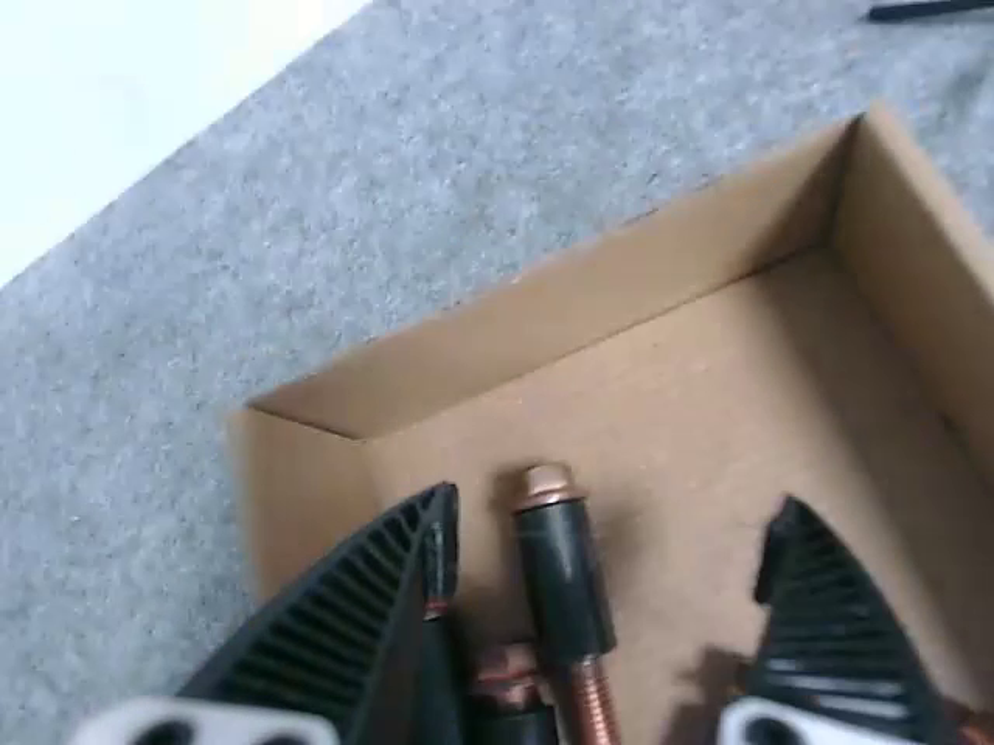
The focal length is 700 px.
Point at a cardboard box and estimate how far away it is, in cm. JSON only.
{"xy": [778, 334], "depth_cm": 17.6}
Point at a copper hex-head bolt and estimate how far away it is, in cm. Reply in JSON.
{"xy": [564, 581], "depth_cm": 15.9}
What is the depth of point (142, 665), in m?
0.21
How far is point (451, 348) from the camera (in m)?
0.16
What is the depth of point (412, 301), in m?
0.22
